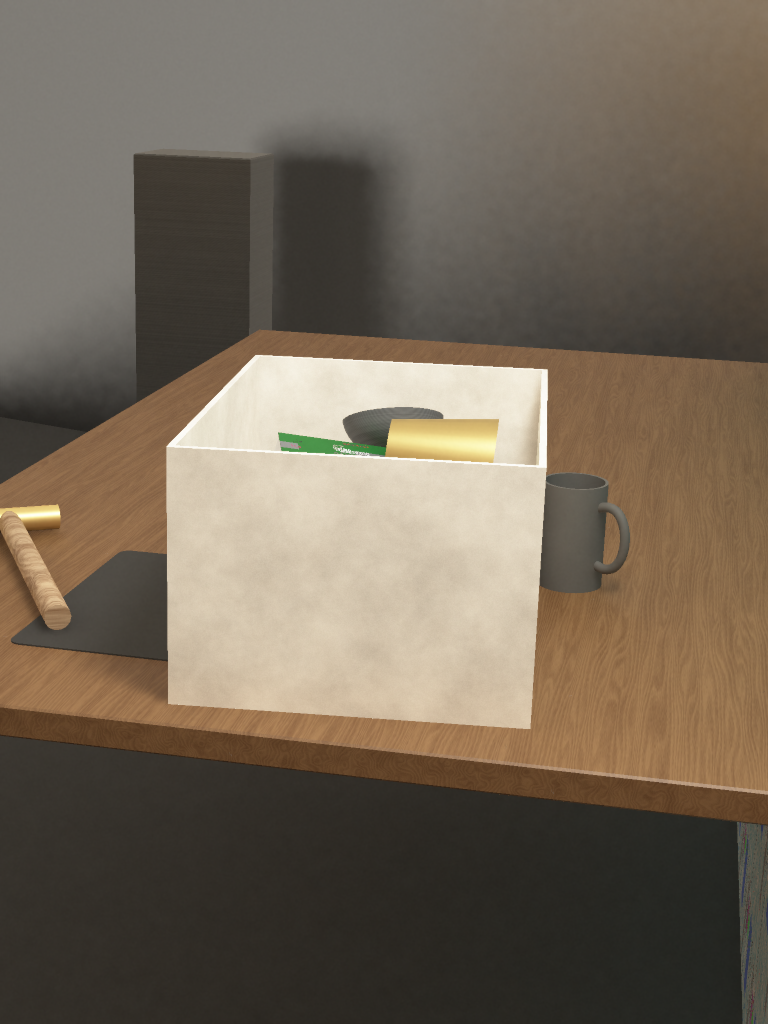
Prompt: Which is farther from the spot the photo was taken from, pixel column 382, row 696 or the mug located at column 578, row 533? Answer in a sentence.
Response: As for pixel column 382, row 696 and the mug located at column 578, row 533, the farther away is the mug located at column 578, row 533.

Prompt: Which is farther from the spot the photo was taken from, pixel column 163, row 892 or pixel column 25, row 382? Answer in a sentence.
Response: As for pixel column 163, row 892 and pixel column 25, row 382, the farther away is pixel column 25, row 382.

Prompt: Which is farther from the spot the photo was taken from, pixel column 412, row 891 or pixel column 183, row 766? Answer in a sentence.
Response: As for pixel column 412, row 891 and pixel column 183, row 766, the farther away is pixel column 183, row 766.

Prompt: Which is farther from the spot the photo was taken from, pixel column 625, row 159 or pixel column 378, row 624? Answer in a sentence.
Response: As for pixel column 625, row 159 and pixel column 378, row 624, the farther away is pixel column 625, row 159.

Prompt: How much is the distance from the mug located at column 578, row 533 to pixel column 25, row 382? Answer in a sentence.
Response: As the crow flies, the mug located at column 578, row 533 to pixel column 25, row 382 is 4.19 m.

